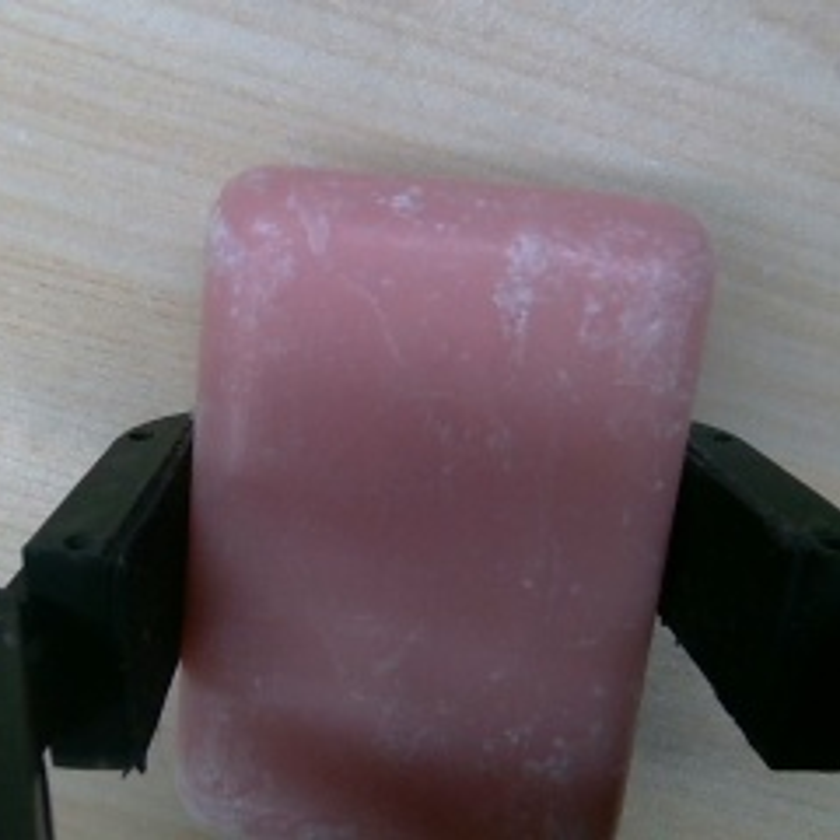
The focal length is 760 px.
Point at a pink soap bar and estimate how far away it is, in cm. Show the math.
Location: (453, 323)
Endpoints: (193, 497), (667, 534)
Size in the image = √((667 - 193)² + (534 - 497)²) = 475 px
Physical size ≈ 4.7 cm
Distance = focal length × physical size / size in the image = 760 × 4.7 / 475 = 7.5 cm
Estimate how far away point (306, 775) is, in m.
0.078
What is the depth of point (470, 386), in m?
0.071
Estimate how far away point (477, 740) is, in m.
0.076
